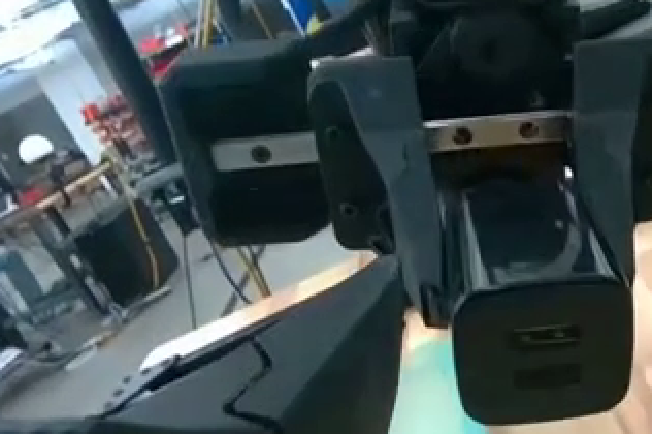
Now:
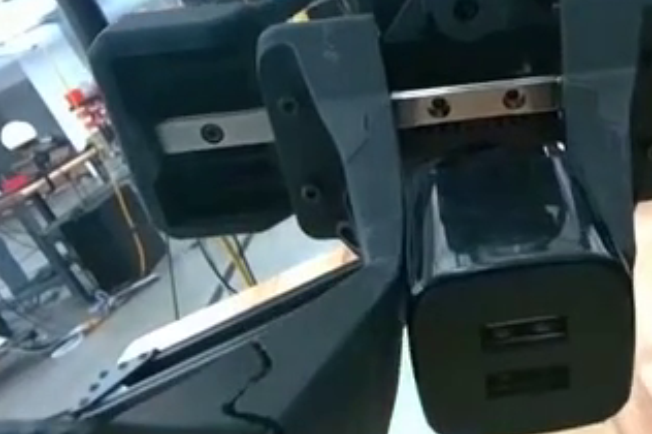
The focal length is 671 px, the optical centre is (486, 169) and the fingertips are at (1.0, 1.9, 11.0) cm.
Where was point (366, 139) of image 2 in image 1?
[405, 166]
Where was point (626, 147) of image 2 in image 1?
[628, 177]
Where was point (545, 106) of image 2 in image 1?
[556, 136]
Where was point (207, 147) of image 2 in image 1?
[256, 166]
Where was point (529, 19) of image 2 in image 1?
[544, 58]
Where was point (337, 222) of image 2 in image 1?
[368, 235]
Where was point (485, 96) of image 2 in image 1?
[504, 126]
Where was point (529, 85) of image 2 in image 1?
[542, 118]
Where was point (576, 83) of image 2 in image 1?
[586, 120]
